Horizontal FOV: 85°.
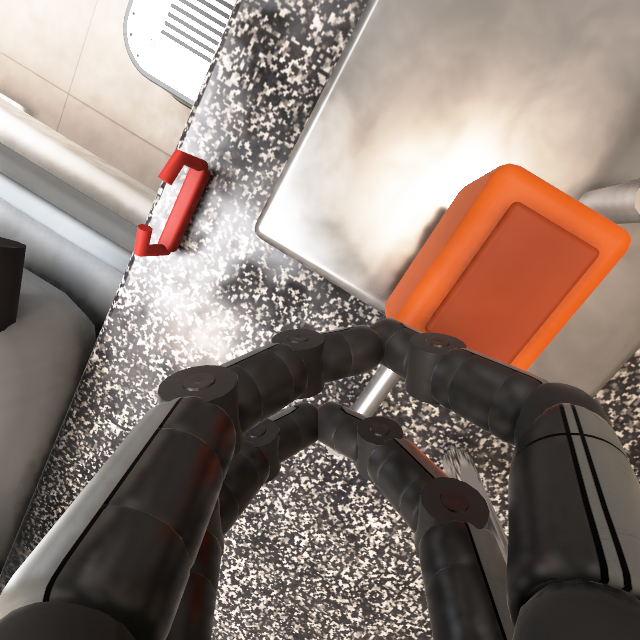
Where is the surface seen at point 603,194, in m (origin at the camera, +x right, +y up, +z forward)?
(0.186, 0.082, 0.229)

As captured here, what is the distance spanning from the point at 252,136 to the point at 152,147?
1.157 m

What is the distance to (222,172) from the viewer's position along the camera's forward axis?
13.31 inches

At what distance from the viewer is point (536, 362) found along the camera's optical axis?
0.937 feet

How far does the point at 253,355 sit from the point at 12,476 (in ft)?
1.628

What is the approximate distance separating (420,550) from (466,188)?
18.6 centimetres

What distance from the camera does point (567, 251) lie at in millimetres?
152

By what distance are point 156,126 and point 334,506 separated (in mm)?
1357

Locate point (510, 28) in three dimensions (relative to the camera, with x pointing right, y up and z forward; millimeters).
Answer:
(130, 199, 239)

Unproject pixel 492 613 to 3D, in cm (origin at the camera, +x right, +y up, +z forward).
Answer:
(3.4, -5.7, 6.8)

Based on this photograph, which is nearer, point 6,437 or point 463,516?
point 463,516

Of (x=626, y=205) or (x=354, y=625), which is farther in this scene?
(x=354, y=625)

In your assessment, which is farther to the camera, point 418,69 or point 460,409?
point 418,69

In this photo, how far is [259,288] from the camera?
1.177 ft

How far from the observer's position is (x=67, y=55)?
1223 mm

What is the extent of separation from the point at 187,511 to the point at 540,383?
0.254 ft

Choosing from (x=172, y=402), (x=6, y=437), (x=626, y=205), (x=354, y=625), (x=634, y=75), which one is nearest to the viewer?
(x=172, y=402)

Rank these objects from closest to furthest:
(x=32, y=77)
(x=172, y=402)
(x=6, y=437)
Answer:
(x=172, y=402) → (x=6, y=437) → (x=32, y=77)

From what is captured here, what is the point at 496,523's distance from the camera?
255mm

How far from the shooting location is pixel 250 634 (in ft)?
1.535

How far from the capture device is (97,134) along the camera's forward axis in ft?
4.164

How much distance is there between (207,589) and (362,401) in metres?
0.208

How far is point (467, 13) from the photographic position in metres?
0.241
